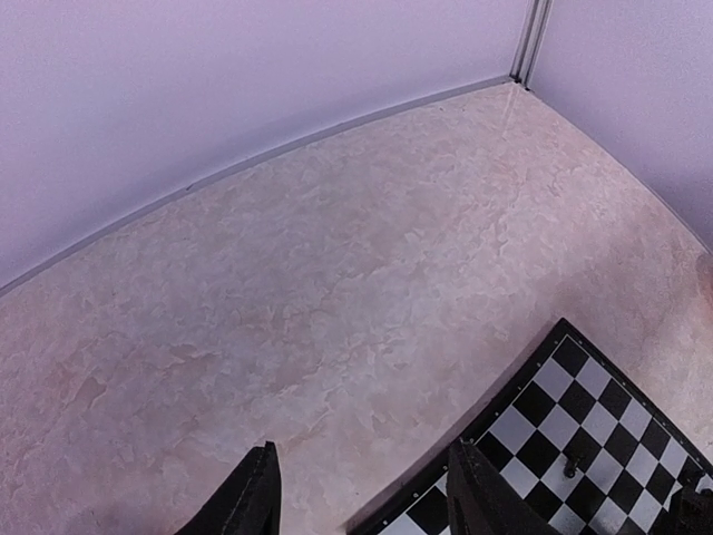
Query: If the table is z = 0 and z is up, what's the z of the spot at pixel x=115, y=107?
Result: 13.5 cm
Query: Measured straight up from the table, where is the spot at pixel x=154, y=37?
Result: 19.6 cm
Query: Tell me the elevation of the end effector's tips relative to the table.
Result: 22.7 cm
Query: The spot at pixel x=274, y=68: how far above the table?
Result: 10.6 cm
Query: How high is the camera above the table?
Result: 33.3 cm
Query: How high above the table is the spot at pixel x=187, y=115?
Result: 8.5 cm
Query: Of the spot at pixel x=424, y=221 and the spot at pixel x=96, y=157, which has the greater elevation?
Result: the spot at pixel x=96, y=157
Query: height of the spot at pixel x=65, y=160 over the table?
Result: 10.4 cm
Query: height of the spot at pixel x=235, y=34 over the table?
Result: 16.6 cm
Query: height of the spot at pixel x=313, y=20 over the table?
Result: 15.7 cm
